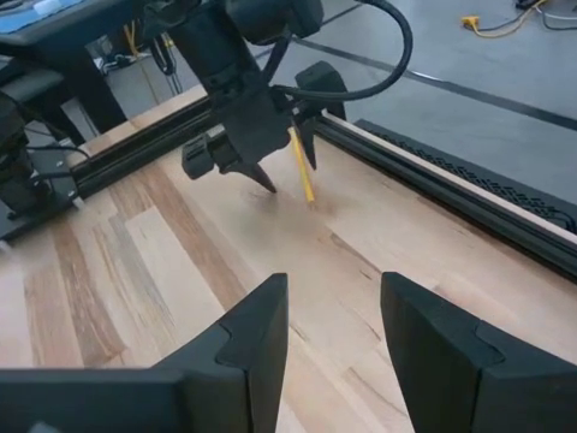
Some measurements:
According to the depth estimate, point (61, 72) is 846 mm from the camera.
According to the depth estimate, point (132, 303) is 397 mm from the camera.
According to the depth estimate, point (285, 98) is 377 mm from the camera.
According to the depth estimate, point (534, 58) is 2177 mm from the camera.
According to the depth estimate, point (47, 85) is 813 mm from the camera.
